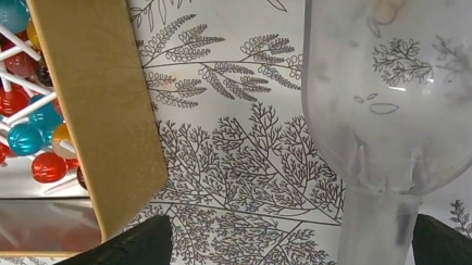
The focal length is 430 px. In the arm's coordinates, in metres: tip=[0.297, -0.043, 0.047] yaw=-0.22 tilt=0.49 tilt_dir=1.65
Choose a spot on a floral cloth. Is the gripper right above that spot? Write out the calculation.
Floral cloth: at (250, 199)
Spot straight below the gripper: (307, 181)
Error right in the image ≈ -0.026 m
Error up in the image ≈ -0.011 m
Image right, in the arm's axes = (cos(yaw), sin(yaw)) = (cos(-0.22), sin(-0.22)) = (0.976, -0.218)
Image up, in the arm's axes = (-sin(yaw), cos(yaw)) = (0.218, 0.976)
Move = error right × image right + error up × image up = -0.026 × (0.976, -0.218) + (-0.011) × (0.218, 0.976) = (-0.028, -0.005) m
Target = tip + move = (0.297, -0.043) + (-0.028, -0.005) = (0.269, -0.048) m
Distance to move = √((-0.028)² + (-0.005)²) = 0.028 m
Lined up (within 0.02 m)? 0.028 ≥ 0.02, so no
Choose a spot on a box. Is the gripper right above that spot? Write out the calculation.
Box: at (82, 22)
Spot straight below the gripper: (307, 181)
Error right in the image ≈ -0.069 m
Error up in the image ≈ 0.067 m
Image right, in the arm's axes = (cos(yaw), sin(yaw)) = (cos(-0.22), sin(-0.22)) = (0.976, -0.218)
Image up, in the arm's axes = (-sin(yaw), cos(yaw)) = (0.218, 0.976)
Move = error right × image right + error up × image up = -0.069 × (0.976, -0.218) + 0.067 × (0.218, 0.976) = (-0.053, 0.080) m
Target = tip + move = (0.297, -0.043) + (-0.053, 0.080) = (0.244, 0.037) m
Distance to move = √((-0.053)² + 0.080²) = 0.096 m
Lined up (within 0.02 m)? 0.096 ≥ 0.02, so no
